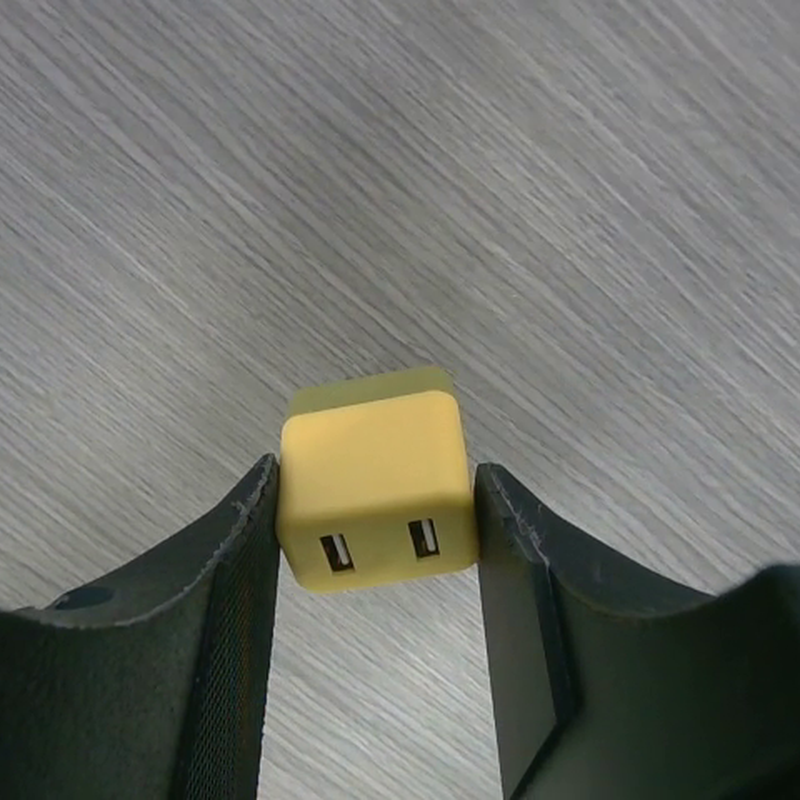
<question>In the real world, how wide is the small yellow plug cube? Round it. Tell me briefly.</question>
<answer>I'd put it at 4 cm.</answer>
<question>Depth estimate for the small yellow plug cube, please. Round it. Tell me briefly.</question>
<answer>Depth: 13 cm.</answer>
